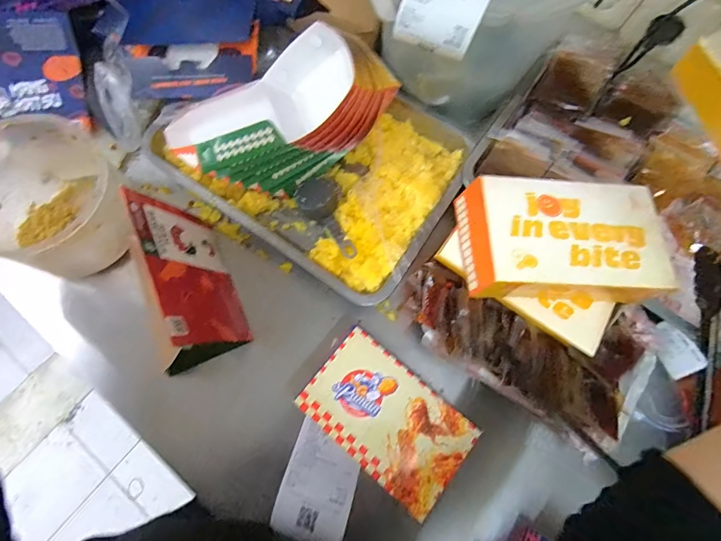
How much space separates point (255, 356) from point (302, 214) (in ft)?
0.683

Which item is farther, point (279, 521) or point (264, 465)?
point (264, 465)

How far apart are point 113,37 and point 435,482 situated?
66.7cm

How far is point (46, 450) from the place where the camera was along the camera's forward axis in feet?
4.032

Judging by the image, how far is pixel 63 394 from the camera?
1.269 metres

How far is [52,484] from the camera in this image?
3.944 feet

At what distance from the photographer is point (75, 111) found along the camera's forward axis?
1.733 ft

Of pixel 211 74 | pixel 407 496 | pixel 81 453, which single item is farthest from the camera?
pixel 81 453

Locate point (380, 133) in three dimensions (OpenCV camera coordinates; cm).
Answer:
(2.9, -20.2, 56.9)

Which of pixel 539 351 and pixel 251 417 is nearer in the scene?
pixel 539 351

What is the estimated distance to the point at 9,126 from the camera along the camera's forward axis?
41.7 cm

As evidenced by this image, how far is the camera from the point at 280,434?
529 mm

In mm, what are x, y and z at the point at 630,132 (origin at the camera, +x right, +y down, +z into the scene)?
(380, -196, 572)

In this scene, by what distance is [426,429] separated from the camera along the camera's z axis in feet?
1.435

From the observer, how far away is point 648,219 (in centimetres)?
40.8

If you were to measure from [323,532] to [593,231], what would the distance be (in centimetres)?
41.2

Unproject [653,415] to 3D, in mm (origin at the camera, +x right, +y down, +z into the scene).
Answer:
(344, 170, 500)

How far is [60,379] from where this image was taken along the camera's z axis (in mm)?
1281

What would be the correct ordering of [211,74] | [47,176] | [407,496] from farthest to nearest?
[47,176], [211,74], [407,496]

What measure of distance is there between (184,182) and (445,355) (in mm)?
437

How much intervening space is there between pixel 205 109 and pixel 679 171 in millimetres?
654

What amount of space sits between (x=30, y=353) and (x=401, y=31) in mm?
1707

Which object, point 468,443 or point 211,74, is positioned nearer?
point 468,443
